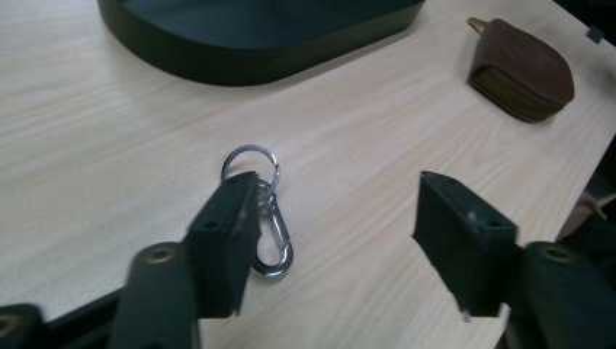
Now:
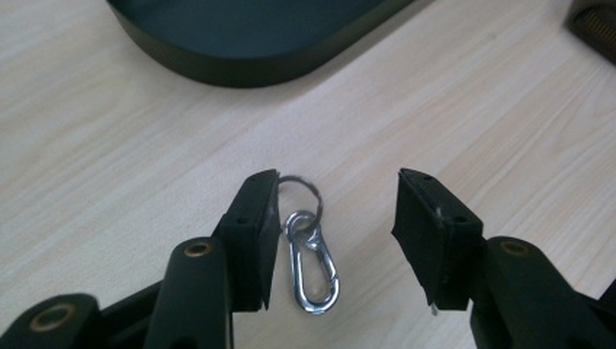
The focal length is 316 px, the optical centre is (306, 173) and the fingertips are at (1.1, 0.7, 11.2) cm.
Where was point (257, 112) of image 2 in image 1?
[223, 103]
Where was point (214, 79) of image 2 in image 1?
[186, 71]
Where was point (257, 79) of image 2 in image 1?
[226, 76]
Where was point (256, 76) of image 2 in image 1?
[225, 70]
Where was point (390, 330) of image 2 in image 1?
[343, 304]
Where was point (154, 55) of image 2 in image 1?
[133, 48]
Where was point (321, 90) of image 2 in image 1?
[280, 96]
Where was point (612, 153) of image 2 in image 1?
[518, 170]
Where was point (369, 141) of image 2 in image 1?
[321, 138]
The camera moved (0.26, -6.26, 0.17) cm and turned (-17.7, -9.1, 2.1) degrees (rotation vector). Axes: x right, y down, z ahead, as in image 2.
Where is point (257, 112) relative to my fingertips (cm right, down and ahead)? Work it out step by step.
Same point in image 1: (223, 103)
Lens distortion: small
Corrected for the turn = (223, 103) rotated by (17.7, 9.1, -2.1) degrees = (264, -4)
Disparity in y = -4 - 112 = -116 px
Pixels from centre = -4 - 173 = -177 px
Depth = (focal length × move down - pixels from centre × move ahead) / disparity = (316 × (-6.26) - (-177) × 0.17) / (-116) = (-1978.16 - (-30.09)) / (-116) = -1948.07 / (-116) = 16.8 cm
Right of the camera = (x - centre x) × depth / focal length = (257 - 306) × 16.8 / 316 = -2.6 cm
Down from the camera = (y - centre y) × depth / focal length = (112 - 173) × 16.8 / 316 = -3.2 cm
Offset = (right, down, depth) - fingertips = (-2.6, -3.2, 16.8) - (1.1, 0.7, 11.2) = (-3.7, -3.9, 5.6) cm
Between the fingers? no
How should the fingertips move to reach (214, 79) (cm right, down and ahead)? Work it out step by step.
Same point in image 1: (186, 71)
Lens distortion: small
Corrected for the turn = (186, 71) rotated by (17.7, 9.1, -2.1) degrees = (221, -40)
Disparity in y = -40 - 79 = -119 px
Pixels from centre = -40 - 173 = -213 px
Depth = (focal length × move down - pixels from centre × move ahead) / disparity = (316 × (-6.26) - (-213) × 0.17) / (-119) = (-1978.16 - (-36.21)) / (-119) = -1941.95 / (-119) = 16.3 cm
Right of the camera = (x - centre x) × depth / focal length = (214 - 306) × 16.3 / 316 = -4.7 cm
Down from the camera = (y - centre y) × depth / focal length = (79 - 173) × 16.3 / 316 = -4.8 cm
Offset = (right, down, depth) - fingertips = (-4.7, -4.8, 16.3) - (1.1, 0.7, 11.2) = (-5.8, -5.5, 5.1) cm
Between the fingers? no
